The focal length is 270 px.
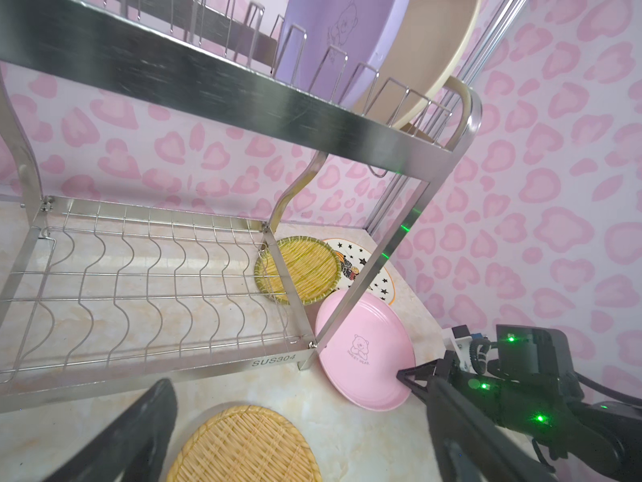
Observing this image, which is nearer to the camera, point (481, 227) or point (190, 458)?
point (190, 458)

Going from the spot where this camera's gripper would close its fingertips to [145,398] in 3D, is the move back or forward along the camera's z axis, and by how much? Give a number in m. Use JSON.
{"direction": "back", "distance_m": 0.017}

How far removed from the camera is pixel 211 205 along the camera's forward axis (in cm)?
63.6

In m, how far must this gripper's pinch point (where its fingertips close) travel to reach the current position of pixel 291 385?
0.36

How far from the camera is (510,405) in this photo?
363mm

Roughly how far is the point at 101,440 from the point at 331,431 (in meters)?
0.40

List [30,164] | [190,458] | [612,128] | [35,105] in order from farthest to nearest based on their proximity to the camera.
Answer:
[612,128] > [35,105] > [30,164] > [190,458]

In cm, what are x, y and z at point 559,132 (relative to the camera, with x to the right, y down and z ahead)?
(49.0, -21.0, 59.8)

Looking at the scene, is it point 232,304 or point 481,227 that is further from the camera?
point 481,227

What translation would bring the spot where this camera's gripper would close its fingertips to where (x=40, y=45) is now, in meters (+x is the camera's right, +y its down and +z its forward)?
(-0.107, -0.125, 0.005)

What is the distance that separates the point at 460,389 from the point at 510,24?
0.76 m

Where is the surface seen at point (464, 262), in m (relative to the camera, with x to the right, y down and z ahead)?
(0.372, 0.054, 0.737)

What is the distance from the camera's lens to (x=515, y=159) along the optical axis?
0.66 m

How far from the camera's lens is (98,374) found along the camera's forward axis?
0.31 meters

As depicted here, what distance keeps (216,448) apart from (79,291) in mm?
283

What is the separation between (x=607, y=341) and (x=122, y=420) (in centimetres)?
75.3

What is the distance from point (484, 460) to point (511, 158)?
0.75m

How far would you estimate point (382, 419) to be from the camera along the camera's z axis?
0.45 metres

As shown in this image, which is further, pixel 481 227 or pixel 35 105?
pixel 481 227

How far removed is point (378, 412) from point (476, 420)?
0.44 meters

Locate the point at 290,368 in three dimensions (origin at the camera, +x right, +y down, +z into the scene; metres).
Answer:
(-0.052, 0.192, 0.431)

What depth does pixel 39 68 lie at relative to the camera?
0.341 ft

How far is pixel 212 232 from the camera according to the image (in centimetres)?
57.5

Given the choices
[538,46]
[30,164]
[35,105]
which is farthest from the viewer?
[538,46]

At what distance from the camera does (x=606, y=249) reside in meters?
0.54

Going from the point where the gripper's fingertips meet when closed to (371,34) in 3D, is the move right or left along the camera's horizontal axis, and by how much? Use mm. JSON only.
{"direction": "right", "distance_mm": 44}

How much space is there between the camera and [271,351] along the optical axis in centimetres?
43.3
